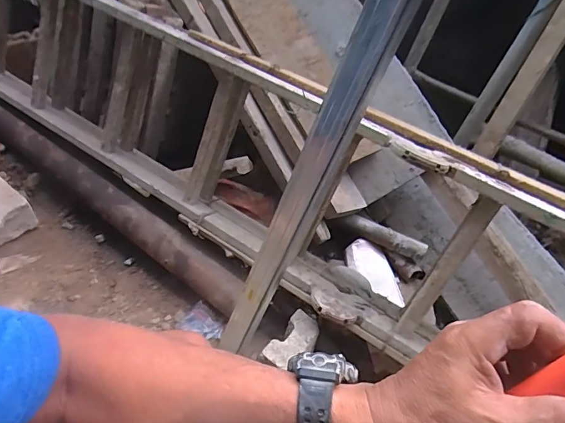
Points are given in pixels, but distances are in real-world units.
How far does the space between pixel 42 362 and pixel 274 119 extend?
2.959 feet

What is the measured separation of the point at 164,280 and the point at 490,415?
0.92 metres

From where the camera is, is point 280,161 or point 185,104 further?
point 185,104

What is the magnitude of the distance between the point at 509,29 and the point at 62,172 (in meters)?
1.49

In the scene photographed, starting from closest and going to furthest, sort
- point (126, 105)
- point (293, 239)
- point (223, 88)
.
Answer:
point (293, 239) → point (223, 88) → point (126, 105)

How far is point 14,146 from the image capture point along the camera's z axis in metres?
1.11

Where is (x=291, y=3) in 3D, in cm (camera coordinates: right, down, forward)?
(2.3, -57.6, 114.5)

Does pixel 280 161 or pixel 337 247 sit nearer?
pixel 280 161

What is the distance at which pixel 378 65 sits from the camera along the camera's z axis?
0.49 metres

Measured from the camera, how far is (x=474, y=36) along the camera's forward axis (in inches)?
59.22

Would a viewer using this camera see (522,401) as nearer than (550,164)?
Yes

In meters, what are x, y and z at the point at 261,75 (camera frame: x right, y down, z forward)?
(-0.043, -0.265, 0.801)

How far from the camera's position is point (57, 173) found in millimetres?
1089

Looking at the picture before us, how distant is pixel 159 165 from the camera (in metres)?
1.08

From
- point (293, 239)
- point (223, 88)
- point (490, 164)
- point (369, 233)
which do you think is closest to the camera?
point (293, 239)

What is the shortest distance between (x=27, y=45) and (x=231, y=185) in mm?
1174

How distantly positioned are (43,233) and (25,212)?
81 mm

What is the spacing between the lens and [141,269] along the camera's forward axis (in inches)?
41.19

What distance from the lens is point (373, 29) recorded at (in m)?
0.48

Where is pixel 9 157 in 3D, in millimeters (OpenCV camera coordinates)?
(-779, -155, 1111)

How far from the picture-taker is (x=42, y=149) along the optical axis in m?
1.08

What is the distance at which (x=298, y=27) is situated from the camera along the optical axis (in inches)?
44.41

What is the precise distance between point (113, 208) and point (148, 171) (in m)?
0.13
